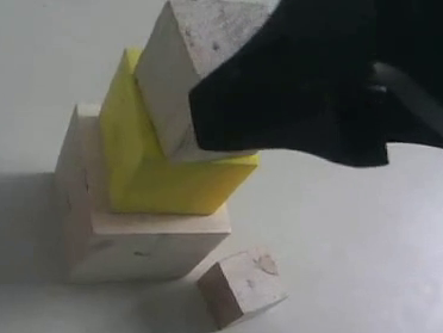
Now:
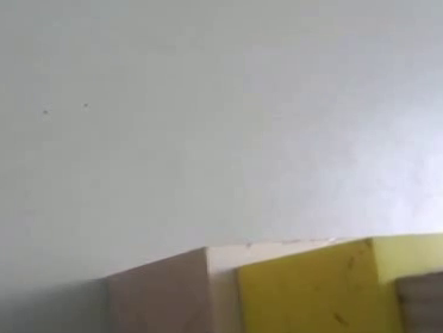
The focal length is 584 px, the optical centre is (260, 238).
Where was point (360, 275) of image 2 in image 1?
[124, 71]
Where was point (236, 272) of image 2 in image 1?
[97, 119]
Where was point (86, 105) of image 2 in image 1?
[45, 78]
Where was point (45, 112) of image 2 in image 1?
[19, 81]
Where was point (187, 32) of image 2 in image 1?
[120, 40]
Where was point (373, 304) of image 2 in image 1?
[128, 82]
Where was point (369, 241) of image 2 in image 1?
[125, 52]
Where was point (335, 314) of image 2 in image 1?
[120, 101]
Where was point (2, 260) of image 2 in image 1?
out of view
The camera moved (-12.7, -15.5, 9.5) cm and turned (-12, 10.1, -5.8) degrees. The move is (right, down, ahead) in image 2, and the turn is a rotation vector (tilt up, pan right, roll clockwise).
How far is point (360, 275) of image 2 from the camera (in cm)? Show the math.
In image 1: (124, 71)
Lens distortion: small
Without the rotation = (124, 71) rotated by (12, -10.1, 5.8) degrees = (18, -109)
Disparity in y = -109 - 275 = -384 px
Pixels from centre = -109 - 238 = -347 px
Depth = (focal length · move down - pixels from centre · move ahead) / disparity = (584 · (-15.5) - (-347) · 9.5) / (-384) = (-9052 - (-3296.5)) / (-384) = -5755.5 / (-384) = 15.0 cm
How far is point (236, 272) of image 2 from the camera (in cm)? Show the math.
In image 1: (97, 119)
Lens distortion: small
Without the rotation = (97, 119) rotated by (12, -10.1, 5.8) degrees = (-17, -55)
Disparity in y = -55 - 272 = -327 px
Pixels from centre = -55 - 238 = -293 px
Depth = (focal length · move down - pixels from centre · move ahead) / disparity = (584 · (-15.5) - (-293) · 9.5) / (-327) = (-9052 - (-2783.5)) / (-327) = -6268.5 / (-327) = 19.2 cm
